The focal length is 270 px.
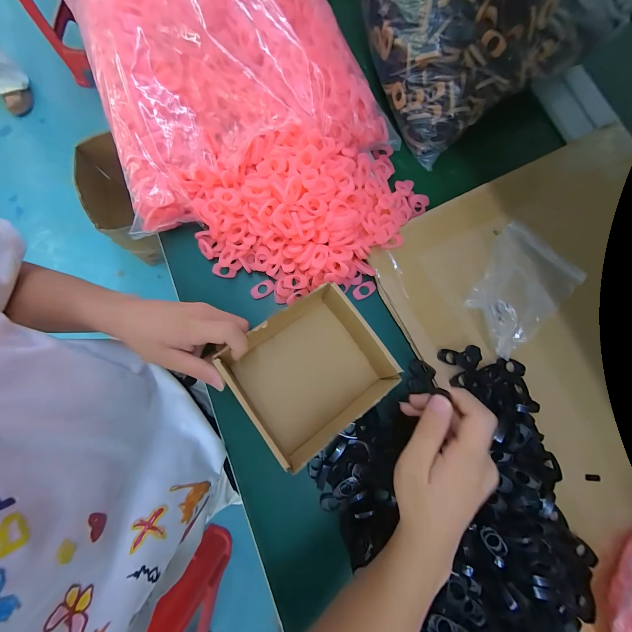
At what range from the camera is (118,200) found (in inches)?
43.06

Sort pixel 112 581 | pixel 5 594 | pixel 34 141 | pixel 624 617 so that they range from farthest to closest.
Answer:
1. pixel 34 141
2. pixel 624 617
3. pixel 112 581
4. pixel 5 594

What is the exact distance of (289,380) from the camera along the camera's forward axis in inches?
12.90

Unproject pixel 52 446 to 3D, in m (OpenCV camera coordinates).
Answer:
(-0.188, 0.093, 0.195)

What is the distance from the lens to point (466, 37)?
1.102 feet

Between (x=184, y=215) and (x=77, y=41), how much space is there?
1.55 m

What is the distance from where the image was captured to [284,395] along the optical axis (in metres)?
0.32

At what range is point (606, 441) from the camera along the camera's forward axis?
1.168ft

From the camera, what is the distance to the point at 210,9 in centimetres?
35.2

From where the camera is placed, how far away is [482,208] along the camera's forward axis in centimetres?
38.6

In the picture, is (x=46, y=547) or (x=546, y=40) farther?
(x=546, y=40)

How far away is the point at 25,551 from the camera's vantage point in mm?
153

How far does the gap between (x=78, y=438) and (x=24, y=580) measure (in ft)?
0.28

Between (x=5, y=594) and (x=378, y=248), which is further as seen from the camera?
(x=378, y=248)

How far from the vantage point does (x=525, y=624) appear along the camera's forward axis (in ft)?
0.91

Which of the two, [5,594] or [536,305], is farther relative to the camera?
[536,305]

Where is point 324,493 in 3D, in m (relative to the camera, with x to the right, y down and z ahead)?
(0.010, 0.214, 0.332)

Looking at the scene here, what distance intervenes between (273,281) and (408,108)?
31.6 centimetres

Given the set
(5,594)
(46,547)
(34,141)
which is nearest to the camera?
(5,594)

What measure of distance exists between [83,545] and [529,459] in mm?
408

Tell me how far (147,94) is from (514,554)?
0.68m

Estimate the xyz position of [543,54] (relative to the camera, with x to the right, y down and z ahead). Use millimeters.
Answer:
(293, -336, 352)

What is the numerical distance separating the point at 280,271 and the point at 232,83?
0.26 m
